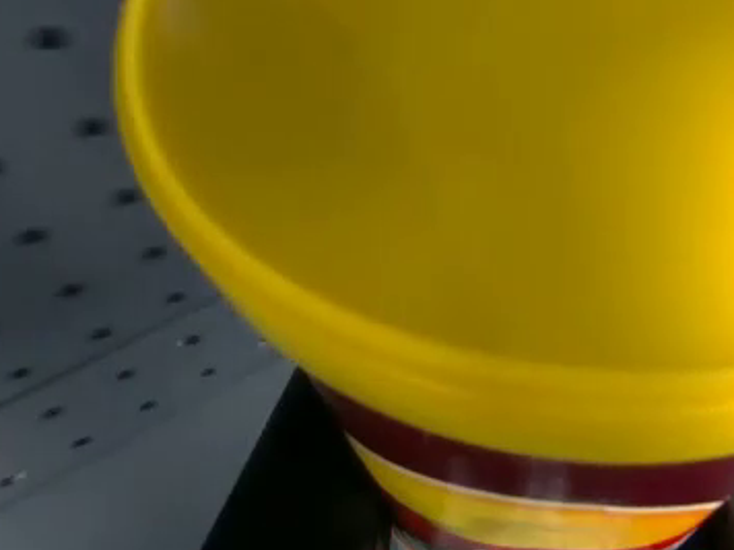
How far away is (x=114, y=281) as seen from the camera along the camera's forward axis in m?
0.242

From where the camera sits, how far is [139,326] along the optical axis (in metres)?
0.258

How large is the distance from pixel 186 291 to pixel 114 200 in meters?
0.048

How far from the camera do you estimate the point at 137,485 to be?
0.272 metres

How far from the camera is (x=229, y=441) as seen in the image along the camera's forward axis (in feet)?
0.915

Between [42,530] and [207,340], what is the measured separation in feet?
0.291

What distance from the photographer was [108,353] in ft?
0.843

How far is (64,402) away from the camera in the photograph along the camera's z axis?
259 millimetres

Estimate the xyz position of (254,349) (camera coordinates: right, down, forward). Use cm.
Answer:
(-4.6, 3.2, 29.4)

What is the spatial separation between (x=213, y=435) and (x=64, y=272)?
0.296 feet

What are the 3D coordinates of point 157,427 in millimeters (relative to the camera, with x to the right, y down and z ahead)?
(-83, 62, 286)

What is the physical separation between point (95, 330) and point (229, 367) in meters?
0.058

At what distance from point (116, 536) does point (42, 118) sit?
152mm

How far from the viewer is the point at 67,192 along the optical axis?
0.212m

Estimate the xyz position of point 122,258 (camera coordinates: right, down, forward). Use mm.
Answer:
(-80, -5, 238)

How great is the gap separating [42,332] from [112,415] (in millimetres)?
50

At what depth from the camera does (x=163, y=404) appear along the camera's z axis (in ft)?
0.930

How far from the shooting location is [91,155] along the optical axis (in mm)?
210
